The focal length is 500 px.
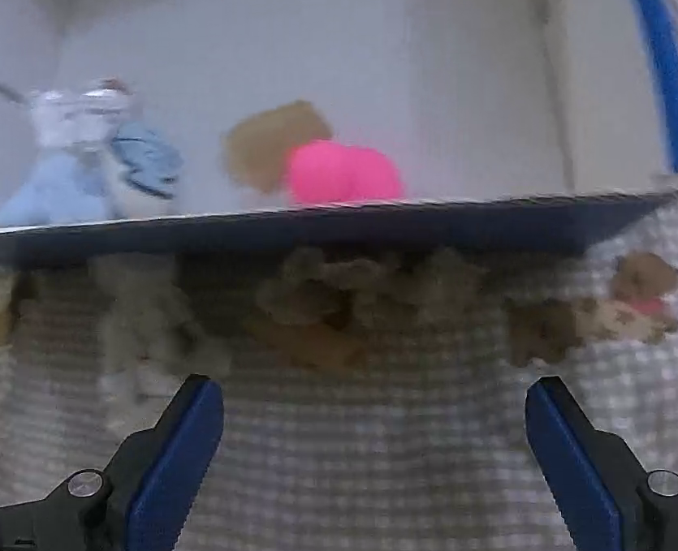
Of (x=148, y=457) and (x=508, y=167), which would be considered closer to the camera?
(x=148, y=457)

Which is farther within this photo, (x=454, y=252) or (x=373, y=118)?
(x=373, y=118)

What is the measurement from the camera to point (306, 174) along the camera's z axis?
7.36 inches

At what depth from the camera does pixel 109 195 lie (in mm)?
205

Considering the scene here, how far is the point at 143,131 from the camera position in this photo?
229 millimetres

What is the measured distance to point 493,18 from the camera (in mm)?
212

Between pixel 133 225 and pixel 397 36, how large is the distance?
17.0cm

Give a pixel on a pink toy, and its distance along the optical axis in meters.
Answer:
(344, 172), 0.189 meters

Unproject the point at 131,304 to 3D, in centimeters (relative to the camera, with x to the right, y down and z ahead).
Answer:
(-9.0, 1.3, 20.4)

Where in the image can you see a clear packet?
[71, 115]

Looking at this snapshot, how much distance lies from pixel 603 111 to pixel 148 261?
6.96 inches

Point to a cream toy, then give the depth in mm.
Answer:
(144, 317), 201 mm

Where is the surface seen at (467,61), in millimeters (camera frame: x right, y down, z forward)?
(59, -101, 214)

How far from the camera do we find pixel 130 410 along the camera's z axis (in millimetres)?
191

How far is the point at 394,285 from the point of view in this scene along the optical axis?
7.37 inches

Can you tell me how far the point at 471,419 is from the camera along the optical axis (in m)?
0.17

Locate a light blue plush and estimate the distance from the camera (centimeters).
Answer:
[87, 172], 20.7 centimeters

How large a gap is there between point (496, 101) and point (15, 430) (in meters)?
0.29

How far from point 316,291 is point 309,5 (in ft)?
0.52

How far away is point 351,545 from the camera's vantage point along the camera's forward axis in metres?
0.15

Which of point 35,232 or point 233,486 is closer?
point 35,232

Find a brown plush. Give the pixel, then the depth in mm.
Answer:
[266, 144], 225 mm
